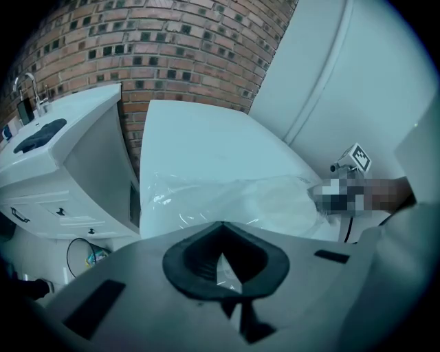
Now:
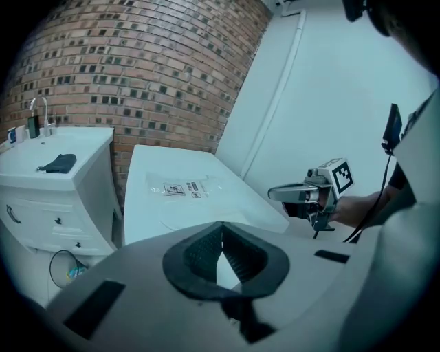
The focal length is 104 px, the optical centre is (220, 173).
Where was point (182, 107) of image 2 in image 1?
[211, 51]
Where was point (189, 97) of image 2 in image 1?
[220, 40]
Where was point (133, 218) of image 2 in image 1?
[162, 215]
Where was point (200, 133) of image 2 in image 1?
[232, 87]
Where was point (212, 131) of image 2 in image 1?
[246, 85]
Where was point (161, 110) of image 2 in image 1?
[183, 54]
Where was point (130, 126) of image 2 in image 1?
[142, 78]
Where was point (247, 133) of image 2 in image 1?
[296, 89]
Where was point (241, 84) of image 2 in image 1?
[282, 35]
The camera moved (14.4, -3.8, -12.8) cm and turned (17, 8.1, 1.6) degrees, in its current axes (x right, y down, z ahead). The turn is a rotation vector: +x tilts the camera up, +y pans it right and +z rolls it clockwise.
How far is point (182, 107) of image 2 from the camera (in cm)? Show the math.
Same point in image 1: (211, 51)
Lens distortion: too large to triangulate
Estimated depth: about 62.7 cm
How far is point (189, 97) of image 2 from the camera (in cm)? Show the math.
Same point in image 1: (220, 40)
Lens distortion: too large to triangulate
Estimated depth: about 61.1 cm
